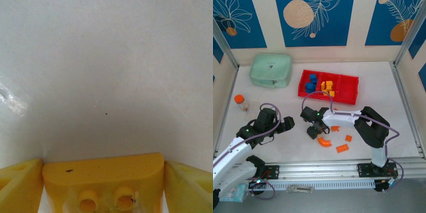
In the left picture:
<question>Compute the depth of the yellow lego at (104, 178) in camera coordinates. (in millimeters) Return JSON.</question>
<answer>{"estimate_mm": 79}</answer>
